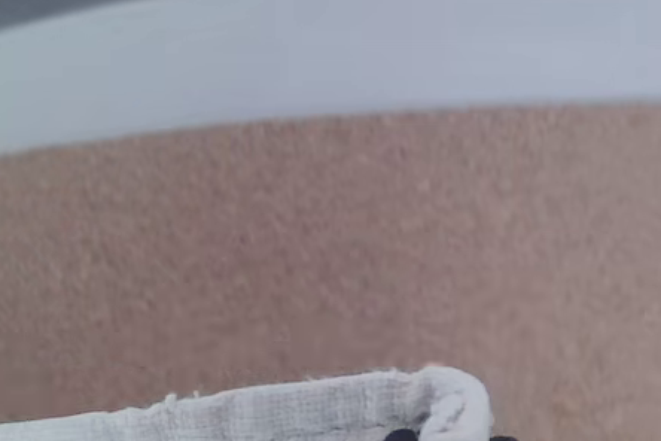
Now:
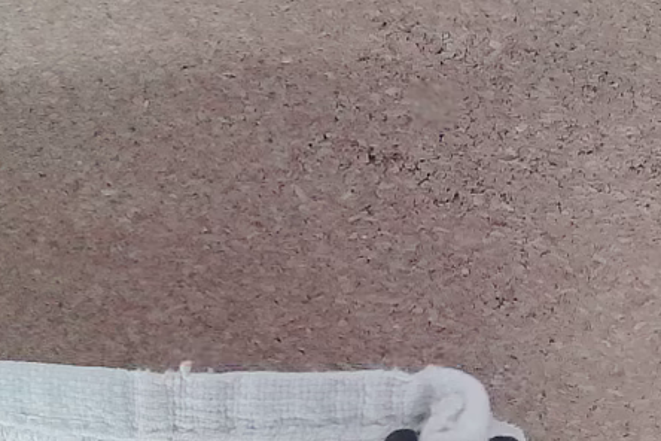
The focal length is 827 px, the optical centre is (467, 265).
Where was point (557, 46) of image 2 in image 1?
out of view
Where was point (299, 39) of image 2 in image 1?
out of view
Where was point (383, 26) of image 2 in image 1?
out of view
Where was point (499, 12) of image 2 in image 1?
out of view
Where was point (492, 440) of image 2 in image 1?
on the gripper
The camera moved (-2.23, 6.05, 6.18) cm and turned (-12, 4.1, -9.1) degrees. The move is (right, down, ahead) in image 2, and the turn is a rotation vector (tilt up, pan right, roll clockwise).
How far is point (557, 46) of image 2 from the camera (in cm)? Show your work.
Match in image 1: out of view, so can't triangulate
Estimated depth ≈ 15.5 cm
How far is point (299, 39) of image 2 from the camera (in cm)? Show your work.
Match in image 1: out of view, so can't triangulate
Estimated depth ≈ 15.0 cm
